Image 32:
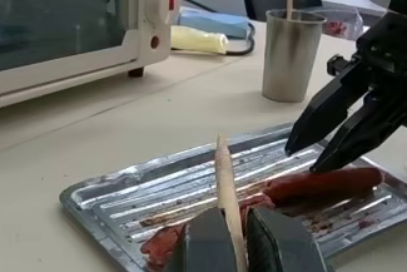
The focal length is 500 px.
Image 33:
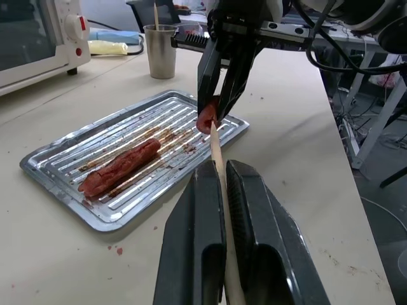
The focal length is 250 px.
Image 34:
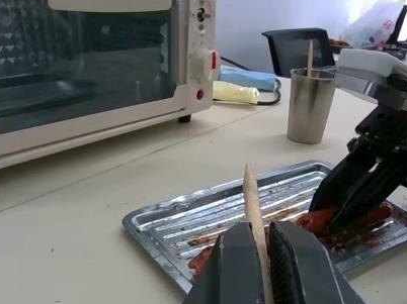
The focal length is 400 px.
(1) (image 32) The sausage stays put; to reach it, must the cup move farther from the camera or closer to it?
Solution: Closer
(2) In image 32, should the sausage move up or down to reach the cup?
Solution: Up
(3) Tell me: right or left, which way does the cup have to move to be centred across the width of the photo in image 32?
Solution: Left
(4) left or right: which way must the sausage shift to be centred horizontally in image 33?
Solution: Right
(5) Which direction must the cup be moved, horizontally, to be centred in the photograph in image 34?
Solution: Left
